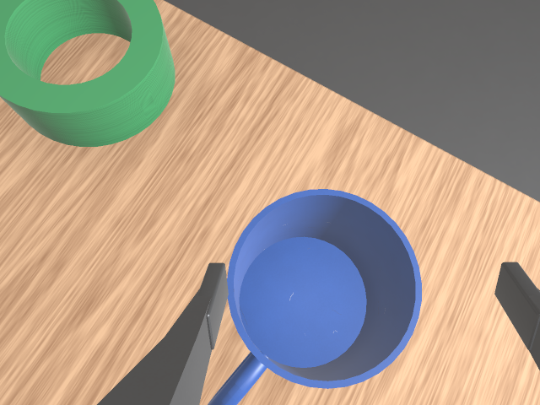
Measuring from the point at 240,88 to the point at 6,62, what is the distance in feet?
0.490

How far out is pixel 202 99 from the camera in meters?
0.329

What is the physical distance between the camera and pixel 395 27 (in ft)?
3.931

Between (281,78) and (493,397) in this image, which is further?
(281,78)

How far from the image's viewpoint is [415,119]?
1.113 metres

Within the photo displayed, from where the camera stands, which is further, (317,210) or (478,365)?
(478,365)

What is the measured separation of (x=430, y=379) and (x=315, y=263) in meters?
0.106

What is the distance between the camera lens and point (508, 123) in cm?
112.2

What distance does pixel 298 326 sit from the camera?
0.279 m

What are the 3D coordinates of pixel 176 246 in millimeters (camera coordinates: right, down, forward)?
(-62, 30, 295)

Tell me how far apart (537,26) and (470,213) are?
1234mm

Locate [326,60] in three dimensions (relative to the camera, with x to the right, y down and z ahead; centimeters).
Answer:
(15.4, -38.2, 115.5)

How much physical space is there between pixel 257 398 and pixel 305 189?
14.1cm

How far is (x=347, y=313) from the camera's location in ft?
0.926

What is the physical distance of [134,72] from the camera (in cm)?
27.9

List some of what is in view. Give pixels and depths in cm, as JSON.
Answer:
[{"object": "mug", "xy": [321, 293], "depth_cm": 28.6}]

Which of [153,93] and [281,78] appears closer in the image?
[153,93]

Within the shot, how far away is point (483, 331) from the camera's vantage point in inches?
11.25
